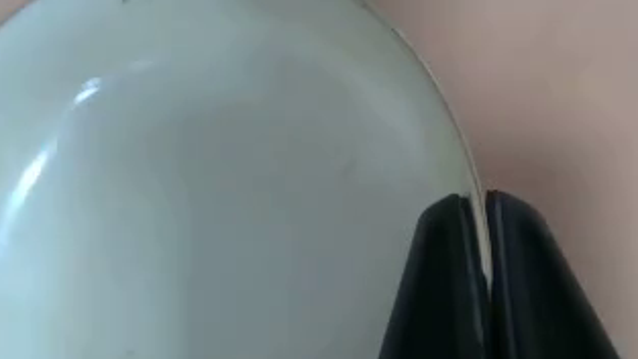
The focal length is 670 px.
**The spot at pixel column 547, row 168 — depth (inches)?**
7.7 in.

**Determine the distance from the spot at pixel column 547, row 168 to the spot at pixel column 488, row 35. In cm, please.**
4.7 cm.

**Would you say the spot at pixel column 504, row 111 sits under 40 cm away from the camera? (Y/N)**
Y.

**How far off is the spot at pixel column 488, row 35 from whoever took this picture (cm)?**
21.1 cm.

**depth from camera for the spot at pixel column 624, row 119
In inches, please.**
7.5 in.

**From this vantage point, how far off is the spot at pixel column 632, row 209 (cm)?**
18.3 cm.

